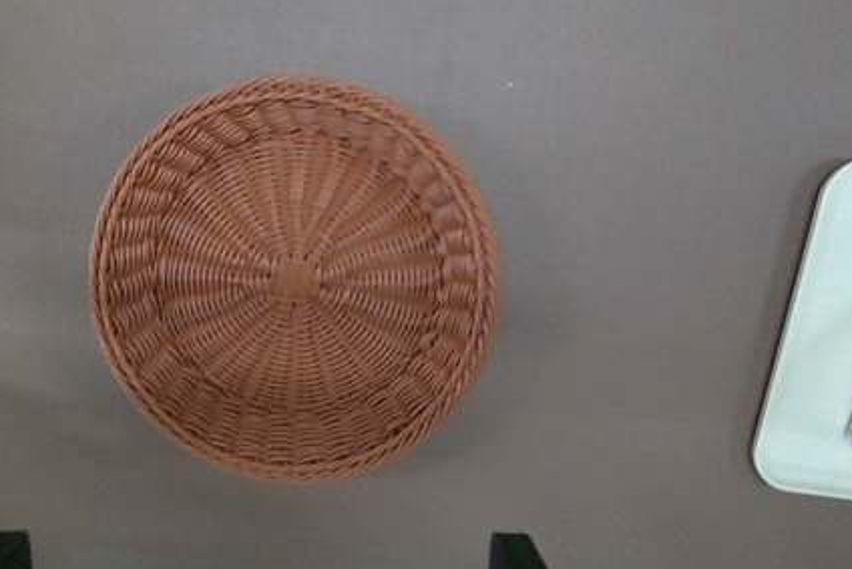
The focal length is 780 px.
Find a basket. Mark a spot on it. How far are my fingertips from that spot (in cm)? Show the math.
Where the fingertips would meet: pixel (267, 545), depth ≈ 16.3 cm
Basket: pixel (294, 250), depth ≈ 59.1 cm
Ahead = object depth - fingertip depth = 59.1 - 16.3 = 42.8 cm
Right of the fingertips ≈ -1.1 cm
Down from the fingertips ≈ -8.7 cm
Distance = √(ahead² + right² + down²) = √(42.8² + (-1.1)² + (-8.7)²) = 43.7 cm
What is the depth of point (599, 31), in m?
0.56
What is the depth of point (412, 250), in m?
0.59
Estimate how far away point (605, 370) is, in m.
0.61
